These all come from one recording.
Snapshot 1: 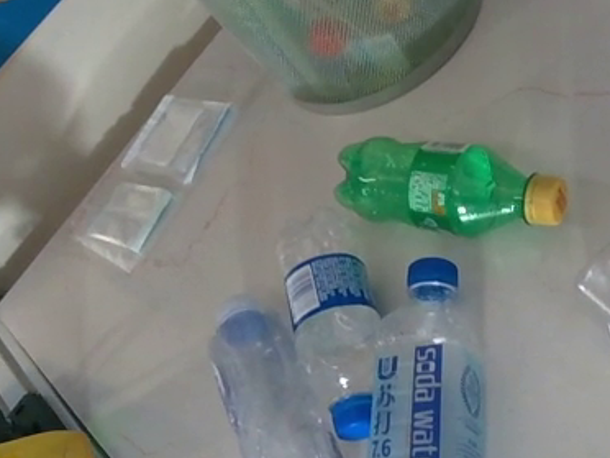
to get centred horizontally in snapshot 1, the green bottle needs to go left.
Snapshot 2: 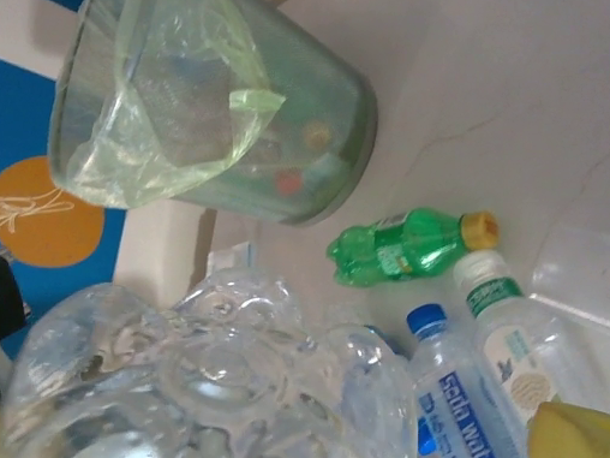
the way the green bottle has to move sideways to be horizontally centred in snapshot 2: left.
